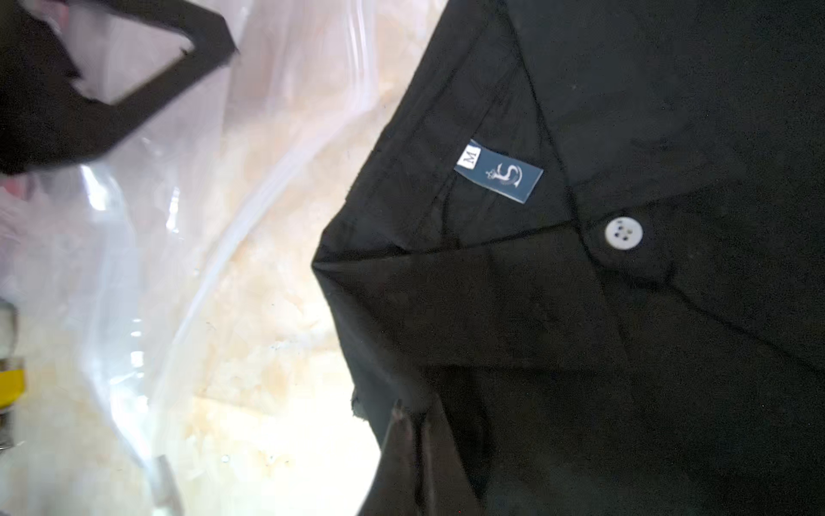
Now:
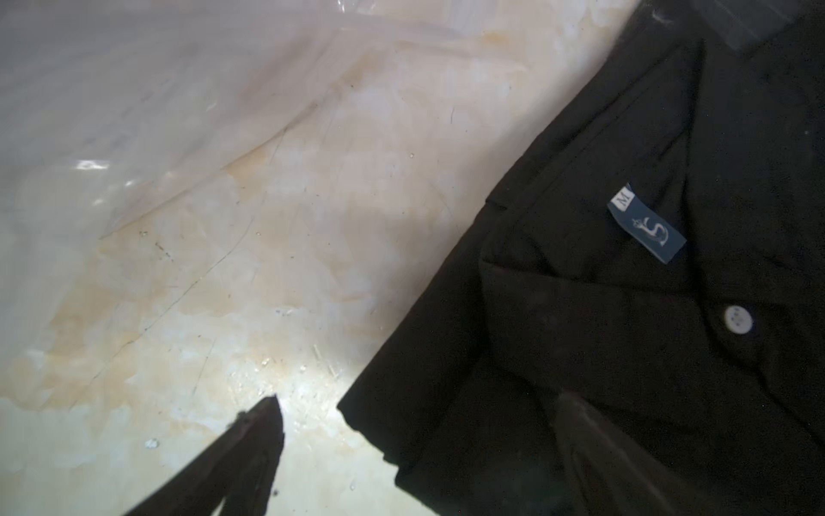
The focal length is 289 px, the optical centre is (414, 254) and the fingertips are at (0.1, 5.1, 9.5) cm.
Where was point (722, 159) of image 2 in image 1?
[571, 68]
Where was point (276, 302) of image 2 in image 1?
[270, 341]
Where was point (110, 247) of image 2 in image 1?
[187, 332]
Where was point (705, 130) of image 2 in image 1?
[538, 51]
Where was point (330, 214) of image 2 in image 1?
[288, 263]
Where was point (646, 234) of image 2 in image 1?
[500, 181]
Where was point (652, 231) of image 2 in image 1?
[505, 176]
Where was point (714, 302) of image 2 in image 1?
[591, 224]
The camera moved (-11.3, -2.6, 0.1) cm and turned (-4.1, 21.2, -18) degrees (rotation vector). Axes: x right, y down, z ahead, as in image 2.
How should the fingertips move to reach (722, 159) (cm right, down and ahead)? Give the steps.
Match in image 1: (571, 68)
Lens distortion: small
Corrected for the turn = (571, 68) rotated by (4.1, -21.2, 18) degrees = (501, 105)
Disparity in x = 501 − 722 = -221 px
Pixels from centre = 501 − 414 = 87 px
Depth = (focal length × move right − pixels from centre × move ahead) / disparity = (289 × (-11.3) − 87 × 0.1) / (-221) = (-3265.7 − 8.7) / (-221) = -3274.4 / (-221) = 14.8 cm
Right of the camera ≈ 15.8 cm
Down from the camera ≈ -4.5 cm
Offset = (right, down, depth) − fingertips = (15.8, -4.5, 14.8) − (0.1, 5.1, 9.5) = (15.7, -9.6, 5.3) cm
Between the fingers? no
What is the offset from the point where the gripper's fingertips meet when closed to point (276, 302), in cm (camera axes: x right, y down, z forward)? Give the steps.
Match in image 1: (270, 341)
Lens distortion: small
Corrected for the turn = (270, 341) rotated by (4.1, -21.2, 18) degrees = (76, 260)
Disparity in x = 76 − 276 = -200 px
Pixels from centre = 76 − 414 = -338 px
Depth = (focal length × move right − pixels from centre × move ahead) / disparity = (289 × (-11.3) − (-338) × 0.1) / (-200) = (-3265.7 − (-33.8)) / (-200) = -3231.9 / (-200) = 16.2 cm
Right of the camera = (x − centre x) × depth / focal length = (276 − 414) × 16.2 / 289 = -7.7 cm
Down from the camera = (y − centre y) × depth / focal length = (302 − 254) × 16.2 / 289 = 2.7 cm
Offset = (right, down, depth) − fingertips = (-7.7, 2.7, 16.2) − (0.1, 5.1, 9.5) = (-7.8, -2.4, 6.7) cm
Between the fingers? no
